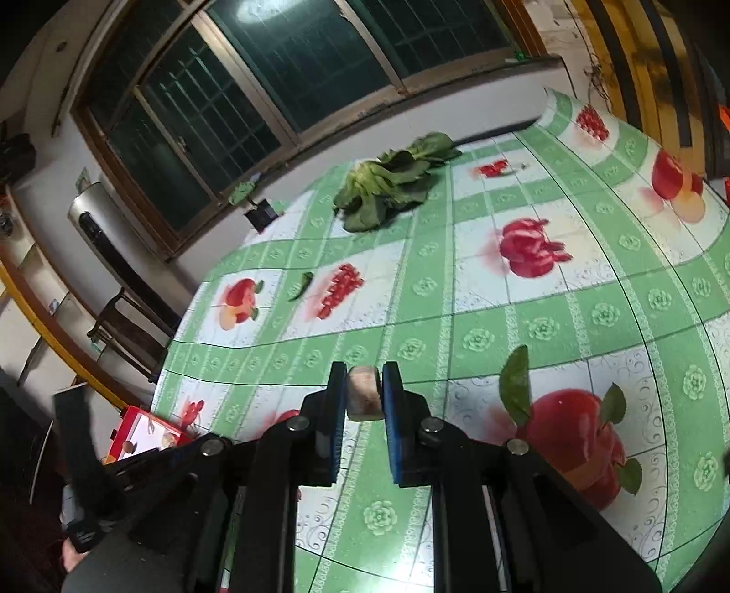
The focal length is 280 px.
Measured in 3D, the distance from the spot at pixel 488,120 to the spot at pixel 425,304 is 114.4 cm.
In this image, the depth of the spot at pixel 488,120 is roughly 92.6 cm.
The spot at pixel 525,339 has a depth from the camera of 16.4 cm.
As far as I can tell, the spot at pixel 388,288 is 27.9 cm from the camera.
The distance separating the spot at pixel 193,224 and the spot at pixel 225,354 is roughly 174.1 cm.
The spot at pixel 425,304 sits 23.7 cm from the camera.
The depth of the spot at pixel 413,97 is 93.8 cm.
Comparing the spot at pixel 225,354 with the spot at pixel 193,224, the object at greater depth is the spot at pixel 193,224.
